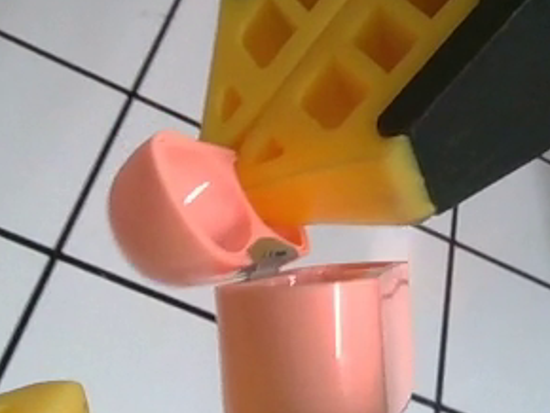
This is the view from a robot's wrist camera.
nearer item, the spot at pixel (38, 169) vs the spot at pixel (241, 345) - the spot at pixel (241, 345)
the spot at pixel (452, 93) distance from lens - 11.5 centimeters
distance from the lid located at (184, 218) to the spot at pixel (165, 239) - 0.4 centimeters
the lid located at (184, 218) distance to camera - 10.1 centimeters
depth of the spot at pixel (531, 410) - 40.4 centimeters
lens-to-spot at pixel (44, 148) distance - 35.9 centimeters
